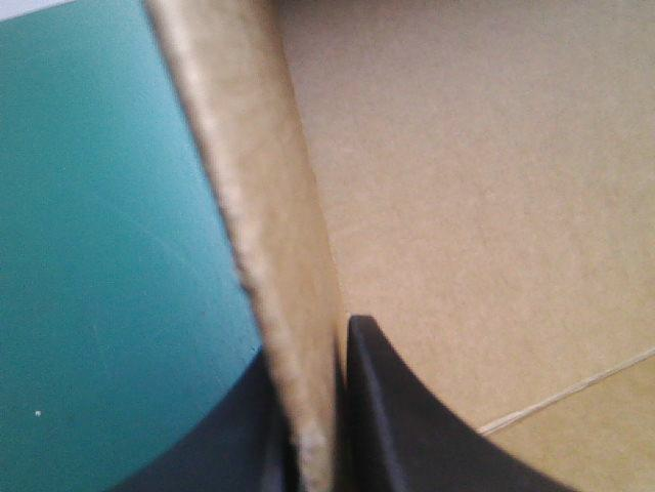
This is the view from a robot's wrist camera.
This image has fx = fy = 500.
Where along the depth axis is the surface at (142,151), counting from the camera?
Depth: 41.6 centimetres.
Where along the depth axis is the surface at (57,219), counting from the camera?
Depth: 39.5 centimetres.
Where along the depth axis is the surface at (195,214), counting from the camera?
Depth: 39.7 centimetres.
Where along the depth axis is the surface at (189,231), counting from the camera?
Depth: 39.2 centimetres.
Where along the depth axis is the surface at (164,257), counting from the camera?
Depth: 38.5 centimetres.
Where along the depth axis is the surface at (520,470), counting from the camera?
Depth: 6.2 centimetres.
